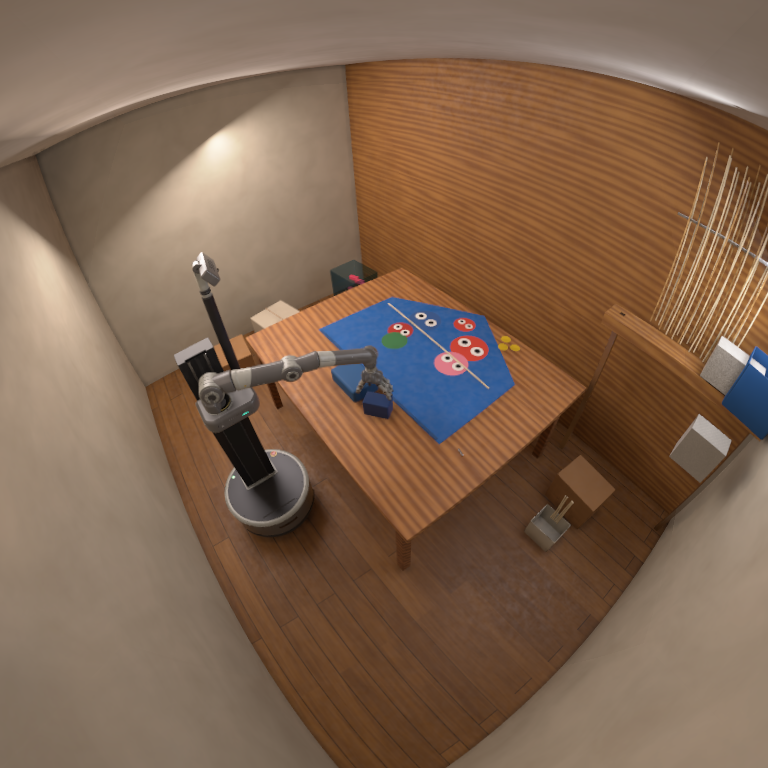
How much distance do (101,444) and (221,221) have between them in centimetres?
237.3

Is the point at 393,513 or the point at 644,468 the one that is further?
the point at 644,468

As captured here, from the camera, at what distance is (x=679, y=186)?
4.415ft

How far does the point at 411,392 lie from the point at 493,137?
1792 mm

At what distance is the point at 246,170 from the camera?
2925 millimetres

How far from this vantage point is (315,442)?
2961 mm

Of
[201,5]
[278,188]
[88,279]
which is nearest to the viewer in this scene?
[201,5]

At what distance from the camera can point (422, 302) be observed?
115.12 inches

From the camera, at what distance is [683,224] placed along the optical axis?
1434mm

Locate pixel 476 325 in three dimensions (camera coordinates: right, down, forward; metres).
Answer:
(0.665, -0.421, 2.687)

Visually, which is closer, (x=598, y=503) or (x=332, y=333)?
(x=598, y=503)

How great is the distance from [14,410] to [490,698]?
2592 millimetres

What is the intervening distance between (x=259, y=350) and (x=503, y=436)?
173.4cm

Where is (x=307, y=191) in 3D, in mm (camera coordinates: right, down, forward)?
(-758, -1907, 3430)

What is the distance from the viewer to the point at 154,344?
3.32 meters

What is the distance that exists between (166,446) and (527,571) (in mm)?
3016

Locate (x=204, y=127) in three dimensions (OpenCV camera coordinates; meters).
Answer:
(-1.488, -2.127, 2.447)

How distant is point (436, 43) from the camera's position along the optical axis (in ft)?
3.18

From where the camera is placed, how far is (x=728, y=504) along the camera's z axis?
1289mm

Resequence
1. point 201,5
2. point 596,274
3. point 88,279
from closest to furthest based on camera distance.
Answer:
point 201,5
point 596,274
point 88,279

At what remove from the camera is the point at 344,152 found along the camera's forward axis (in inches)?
133.27

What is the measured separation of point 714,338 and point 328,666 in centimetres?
287.5
